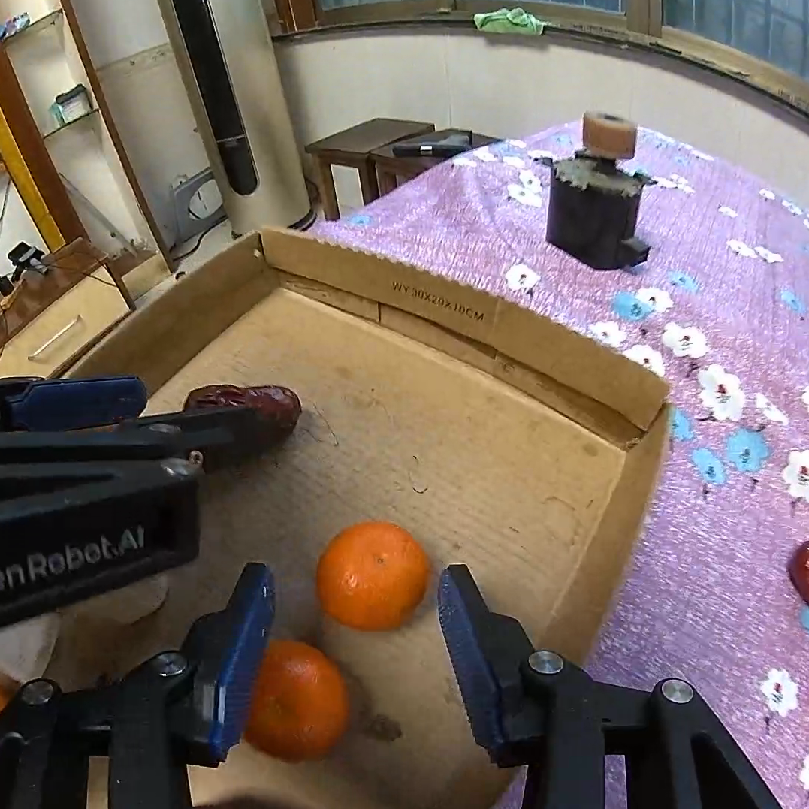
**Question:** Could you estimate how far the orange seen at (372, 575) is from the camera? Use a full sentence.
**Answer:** Seen from the camera, the orange seen at (372, 575) lies at a depth of 122 millimetres.

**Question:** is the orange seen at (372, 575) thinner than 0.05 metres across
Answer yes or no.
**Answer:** yes

